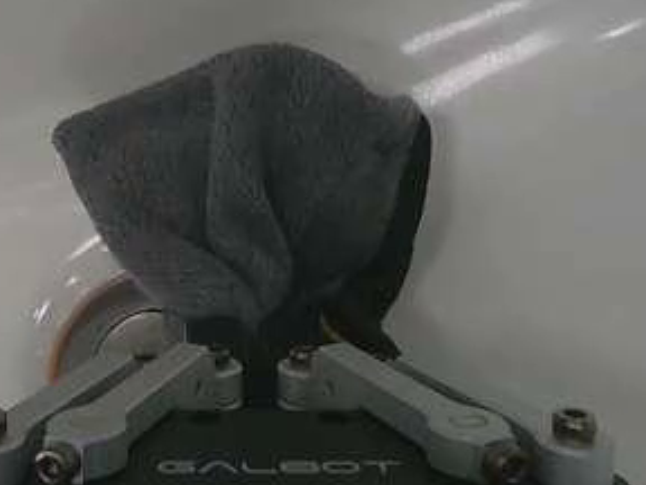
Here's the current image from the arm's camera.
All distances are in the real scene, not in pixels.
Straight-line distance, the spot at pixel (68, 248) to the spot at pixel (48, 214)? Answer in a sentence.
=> The direct distance between the spot at pixel (68, 248) and the spot at pixel (48, 214) works out to 1.2 cm.
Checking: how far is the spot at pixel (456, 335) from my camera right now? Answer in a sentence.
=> The spot at pixel (456, 335) is at a depth of 23.7 cm.
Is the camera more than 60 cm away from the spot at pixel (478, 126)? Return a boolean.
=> False
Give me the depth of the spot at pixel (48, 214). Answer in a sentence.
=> The image puts the spot at pixel (48, 214) at a depth of 24.9 cm.
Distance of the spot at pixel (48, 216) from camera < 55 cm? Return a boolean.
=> True
